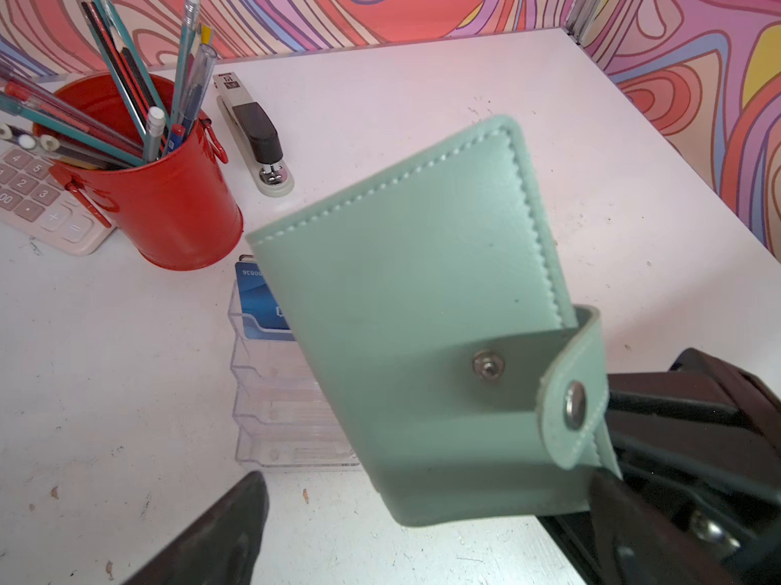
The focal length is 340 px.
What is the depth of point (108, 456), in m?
0.25
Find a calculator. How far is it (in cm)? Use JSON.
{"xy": [39, 206], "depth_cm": 29.7}
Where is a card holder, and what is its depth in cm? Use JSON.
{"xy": [452, 349], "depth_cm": 9.1}
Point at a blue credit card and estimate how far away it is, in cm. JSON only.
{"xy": [266, 326], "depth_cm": 22.7}
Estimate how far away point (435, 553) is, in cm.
25.9
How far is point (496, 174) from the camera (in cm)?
7.5
